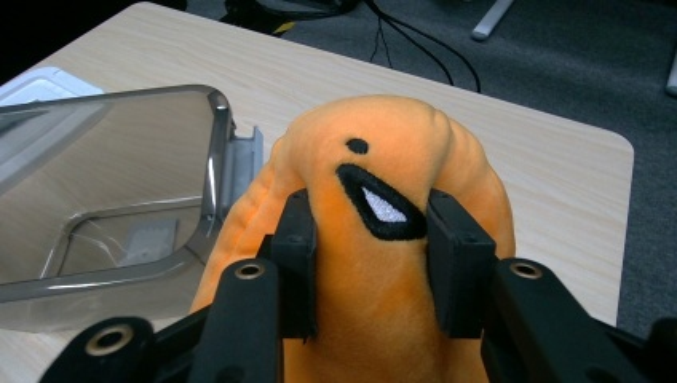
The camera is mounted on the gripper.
the spot at (519, 335) depth from viewpoint ... 5.8 cm
depth reading for the spot at (505, 83) ... 139.4 cm
distance camera to the spot at (540, 64) ... 145.4 cm
